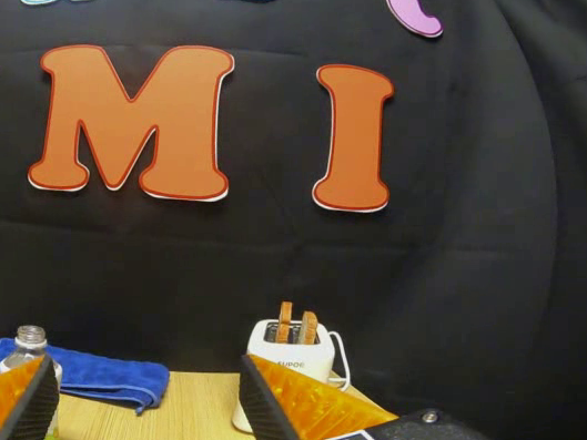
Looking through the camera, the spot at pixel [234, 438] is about 41cm away.
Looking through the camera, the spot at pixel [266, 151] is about 60cm away.
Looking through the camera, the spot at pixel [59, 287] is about 51cm away.
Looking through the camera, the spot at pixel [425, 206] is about 68cm away.
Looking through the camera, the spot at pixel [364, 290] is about 65cm away.
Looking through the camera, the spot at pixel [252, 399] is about 13cm away.
